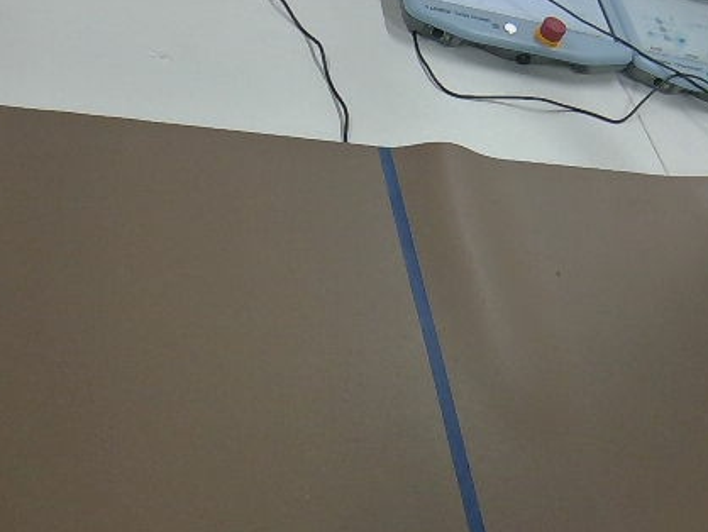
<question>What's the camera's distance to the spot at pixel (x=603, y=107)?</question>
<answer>Its depth is about 93.3 cm.</answer>
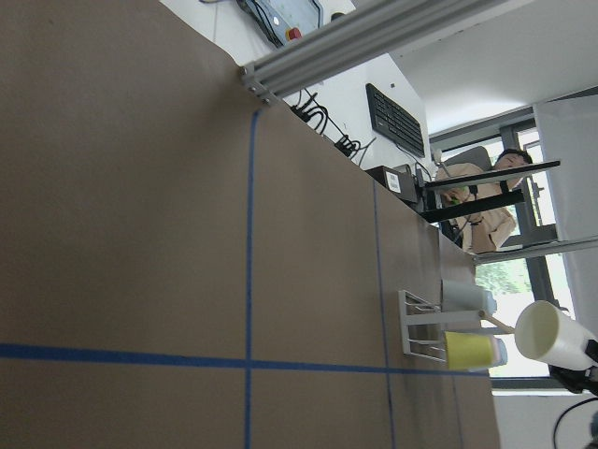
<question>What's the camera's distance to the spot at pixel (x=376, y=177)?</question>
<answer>Its depth is about 113.7 cm.</answer>
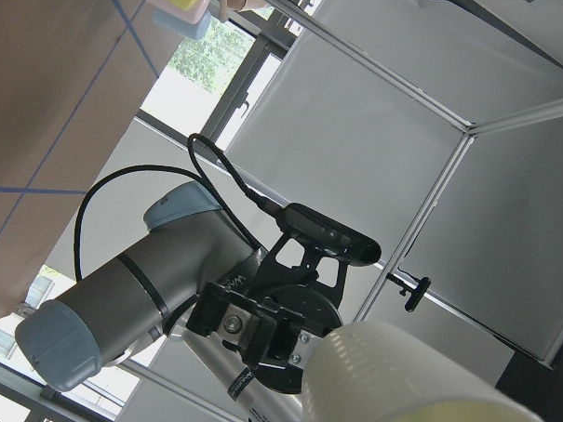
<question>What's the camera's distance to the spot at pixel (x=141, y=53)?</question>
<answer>Its depth is about 103.6 cm.</answer>
